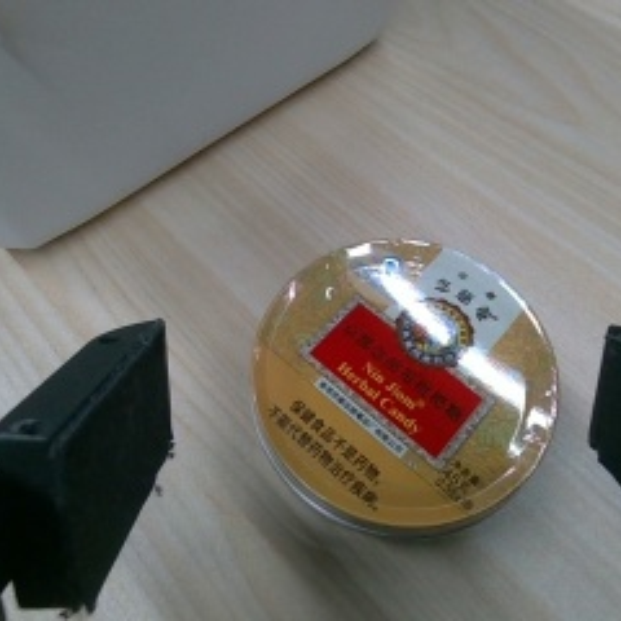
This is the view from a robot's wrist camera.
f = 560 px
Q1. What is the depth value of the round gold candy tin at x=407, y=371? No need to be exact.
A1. 12 cm.

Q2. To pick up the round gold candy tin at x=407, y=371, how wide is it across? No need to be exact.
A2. 7 cm.

